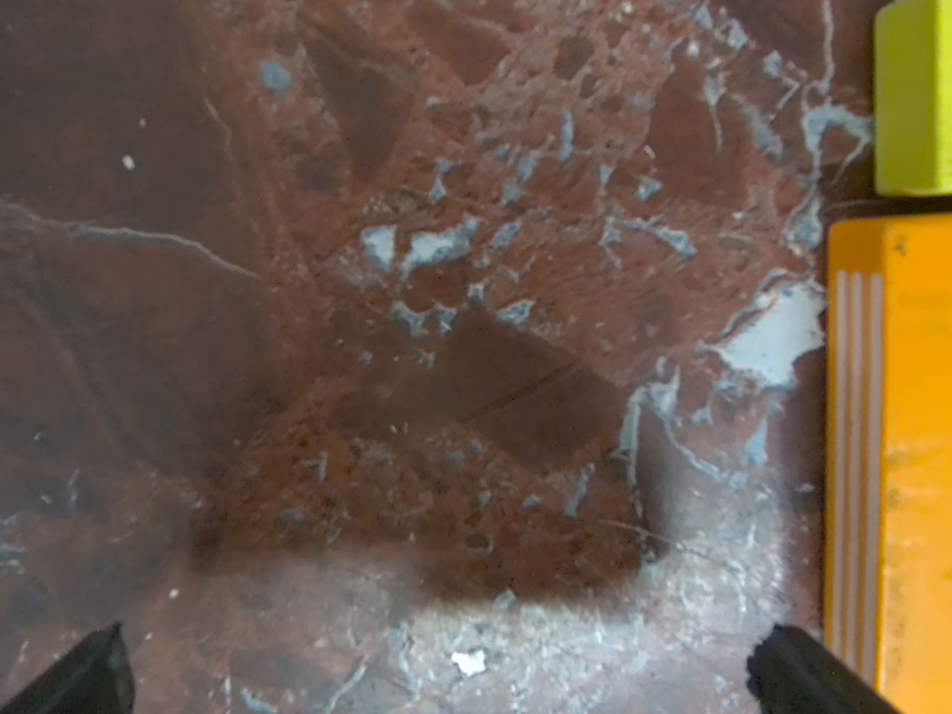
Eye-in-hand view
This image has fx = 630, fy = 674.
Query: For alignment with the orange block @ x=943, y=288, is a rightward move of the end effector required? (Y/N)
Result: Y.
Query: In the camera on the hand, the orange block is how much up or down from the gripper center line? Round it. Spell it out.
Result: Up by five centimetres.
Query: What's the depth to the orange block? Round it. Spell it out.
Result: Ten centimetres.
